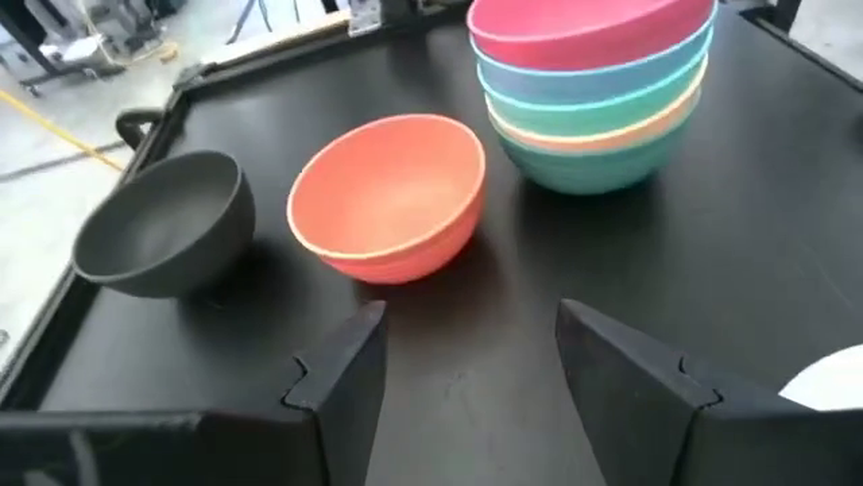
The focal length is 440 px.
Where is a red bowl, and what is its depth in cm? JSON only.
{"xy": [598, 41], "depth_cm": 22.9}
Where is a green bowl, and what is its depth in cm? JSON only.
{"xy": [588, 173], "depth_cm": 30.2}
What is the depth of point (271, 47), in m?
0.714
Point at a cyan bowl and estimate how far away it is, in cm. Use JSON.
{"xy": [526, 85], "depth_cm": 26.5}
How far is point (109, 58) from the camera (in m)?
3.607
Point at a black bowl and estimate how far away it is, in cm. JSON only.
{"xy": [166, 234], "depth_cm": 41.4}
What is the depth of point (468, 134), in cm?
32.3
